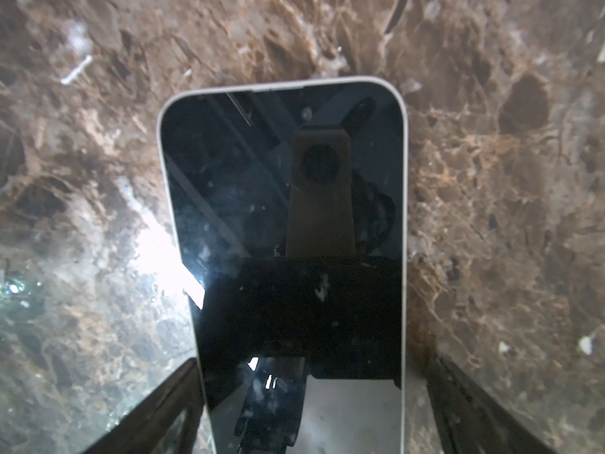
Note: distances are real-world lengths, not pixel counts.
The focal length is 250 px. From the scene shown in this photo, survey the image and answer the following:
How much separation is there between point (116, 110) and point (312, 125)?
63 millimetres

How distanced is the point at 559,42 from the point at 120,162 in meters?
0.142

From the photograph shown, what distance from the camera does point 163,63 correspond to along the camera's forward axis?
0.264ft

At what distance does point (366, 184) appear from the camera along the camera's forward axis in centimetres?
8.0

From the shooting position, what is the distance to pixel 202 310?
0.303 feet

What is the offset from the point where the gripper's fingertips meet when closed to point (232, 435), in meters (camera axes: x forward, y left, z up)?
(0.006, 0.031, -0.026)

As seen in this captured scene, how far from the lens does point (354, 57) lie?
0.250ft

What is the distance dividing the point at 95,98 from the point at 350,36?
0.081 metres

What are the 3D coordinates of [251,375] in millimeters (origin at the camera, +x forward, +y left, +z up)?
(95, 18, -51)

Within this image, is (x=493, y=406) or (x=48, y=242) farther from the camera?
(x=48, y=242)

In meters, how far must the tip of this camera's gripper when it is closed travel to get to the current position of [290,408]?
0.017

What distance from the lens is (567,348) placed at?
89 mm

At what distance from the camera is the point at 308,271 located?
0.086 m

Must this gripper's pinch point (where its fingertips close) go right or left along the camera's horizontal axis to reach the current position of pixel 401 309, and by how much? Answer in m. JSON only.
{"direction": "right", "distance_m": 0.030}

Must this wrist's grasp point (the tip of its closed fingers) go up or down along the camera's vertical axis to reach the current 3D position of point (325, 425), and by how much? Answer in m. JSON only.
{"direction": "down", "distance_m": 0.021}

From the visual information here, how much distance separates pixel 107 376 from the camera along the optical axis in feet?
0.337

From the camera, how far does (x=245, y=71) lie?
79 millimetres

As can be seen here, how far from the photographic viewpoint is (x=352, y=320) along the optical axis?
8.8 centimetres

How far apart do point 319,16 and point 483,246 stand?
0.088 m

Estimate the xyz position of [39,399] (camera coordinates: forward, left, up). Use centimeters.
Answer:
(10.6, 10.3, -6.3)

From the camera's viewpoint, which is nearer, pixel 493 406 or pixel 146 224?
pixel 493 406

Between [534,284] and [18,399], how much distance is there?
200 mm

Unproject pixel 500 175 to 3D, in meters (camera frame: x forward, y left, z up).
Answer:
(0.080, -0.066, 0.016)

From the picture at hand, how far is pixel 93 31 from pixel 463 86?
11.4 cm
